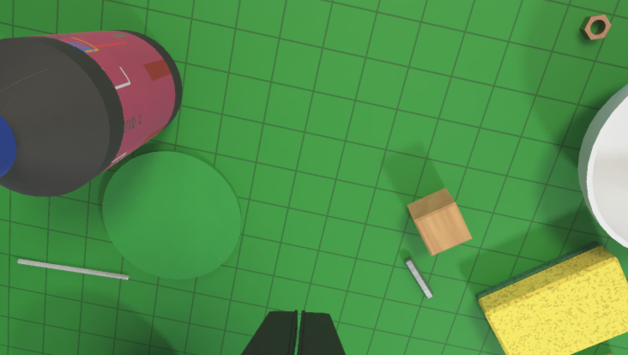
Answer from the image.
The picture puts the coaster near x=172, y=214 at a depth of 32.0 cm.
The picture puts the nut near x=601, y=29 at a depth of 27.3 cm.
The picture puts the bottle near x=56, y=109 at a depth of 18.0 cm.
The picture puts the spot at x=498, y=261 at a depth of 32.8 cm.
